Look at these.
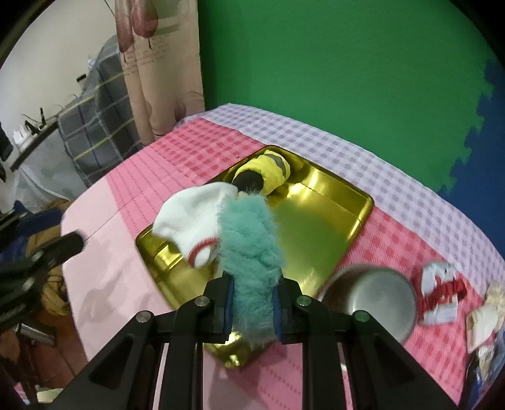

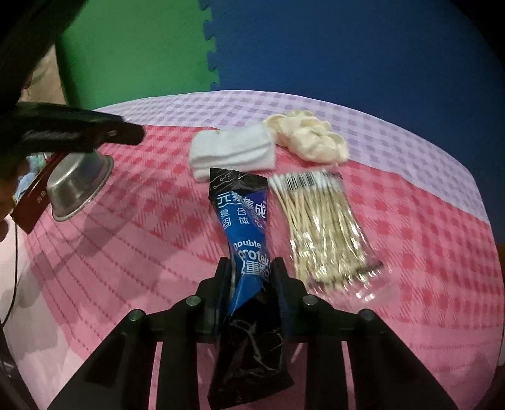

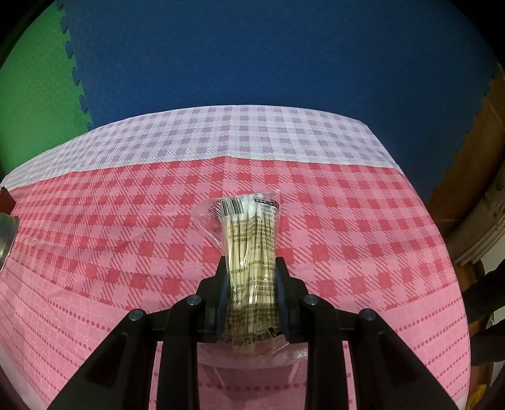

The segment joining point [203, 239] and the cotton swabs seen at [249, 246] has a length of five centimetres.
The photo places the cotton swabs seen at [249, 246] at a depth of eleven centimetres.
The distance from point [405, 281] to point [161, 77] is forty-three centimetres.
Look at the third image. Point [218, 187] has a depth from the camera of eighteen centimetres.
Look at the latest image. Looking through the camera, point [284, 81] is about twenty-seven centimetres away.
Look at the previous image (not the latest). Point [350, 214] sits fifteen centimetres from the camera.
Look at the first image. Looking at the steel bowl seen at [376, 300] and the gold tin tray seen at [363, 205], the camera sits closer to the steel bowl.
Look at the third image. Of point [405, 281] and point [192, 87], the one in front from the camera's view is point [405, 281].
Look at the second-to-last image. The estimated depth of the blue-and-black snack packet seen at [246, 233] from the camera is twelve centimetres.
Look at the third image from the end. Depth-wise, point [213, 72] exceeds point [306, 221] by twenty-nine centimetres.
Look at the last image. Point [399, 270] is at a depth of twelve centimetres.
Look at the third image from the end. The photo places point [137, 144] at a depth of seventy-one centimetres.
